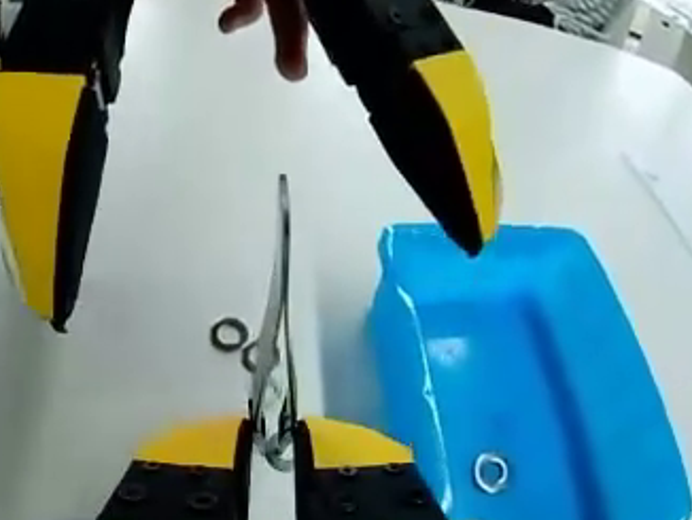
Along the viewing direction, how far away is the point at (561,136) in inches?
16.3
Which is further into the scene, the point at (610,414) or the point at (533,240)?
point at (533,240)
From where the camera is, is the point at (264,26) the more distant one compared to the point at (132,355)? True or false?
True
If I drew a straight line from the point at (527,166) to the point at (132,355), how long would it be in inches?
13.2
